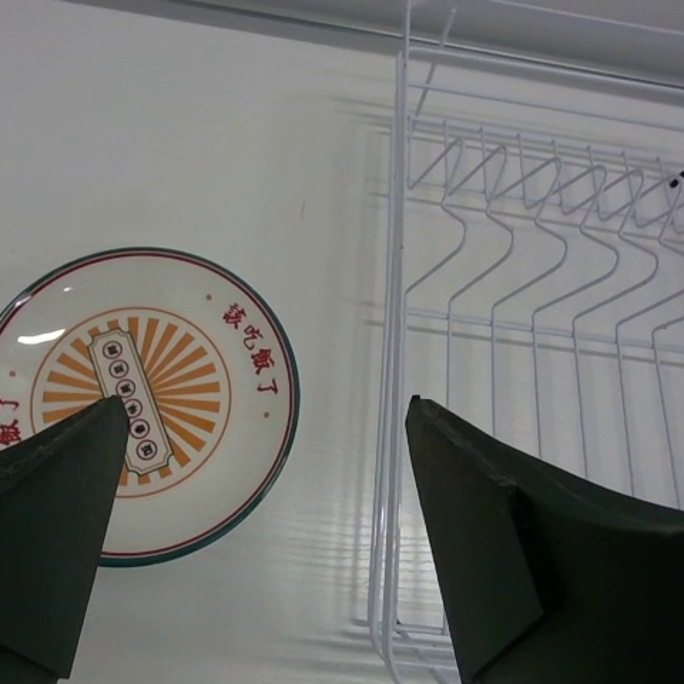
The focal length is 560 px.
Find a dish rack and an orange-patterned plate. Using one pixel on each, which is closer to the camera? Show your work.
Dish rack: at (500, 284), depth ≈ 42.4 cm
Orange-patterned plate: at (158, 328), depth ≈ 37.3 cm
Depths: 37.3 < 42.4
Answer: orange-patterned plate
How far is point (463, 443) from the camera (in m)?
0.108
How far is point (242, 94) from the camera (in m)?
0.469
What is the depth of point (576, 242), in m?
0.447
